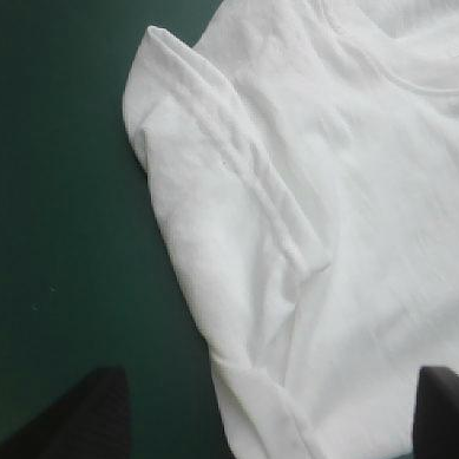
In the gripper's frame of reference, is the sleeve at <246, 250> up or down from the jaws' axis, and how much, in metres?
It's 0.045 metres down.
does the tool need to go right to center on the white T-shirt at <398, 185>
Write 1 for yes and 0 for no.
1
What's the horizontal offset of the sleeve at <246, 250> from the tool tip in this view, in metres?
Close to 0.014 metres left.
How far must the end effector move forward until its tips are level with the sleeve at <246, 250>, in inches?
Roughly 8.4 inches ahead of the tips.
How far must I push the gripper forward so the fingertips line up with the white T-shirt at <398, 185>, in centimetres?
The white T-shirt at <398, 185>: 24.2 centimetres.
